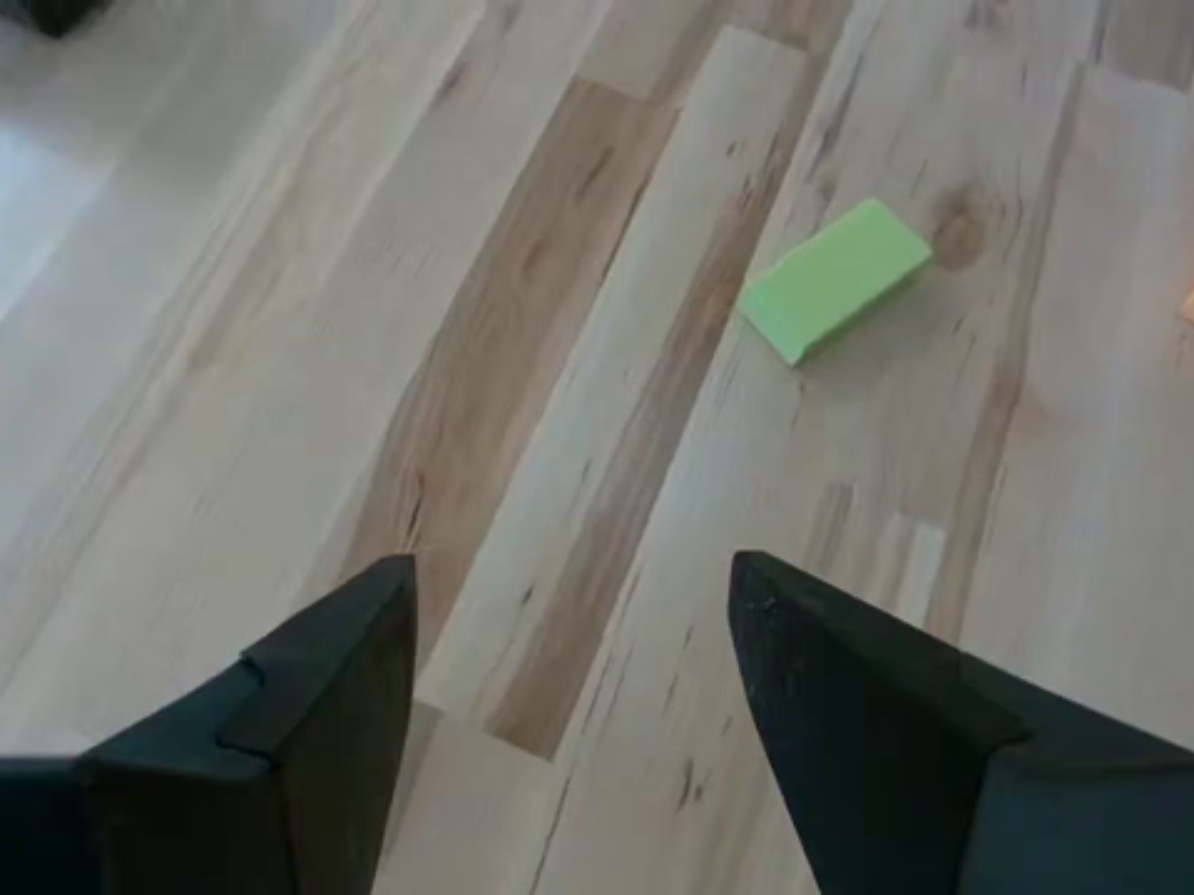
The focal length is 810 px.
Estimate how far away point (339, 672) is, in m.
0.071
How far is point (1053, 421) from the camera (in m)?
0.265
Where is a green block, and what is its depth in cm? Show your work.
Pixel: (866, 252)
Endpoints: (760, 332), (902, 223)
Size in pixels = sqrt((902 - 760)**2 + (332 - 223)**2) = 179 px
True size ~ 6.2 cm
Distance from the camera = focal length * true size / size in pixels = 810 * 6.2 / 179 = 28.1 cm
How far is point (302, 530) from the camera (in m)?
0.249
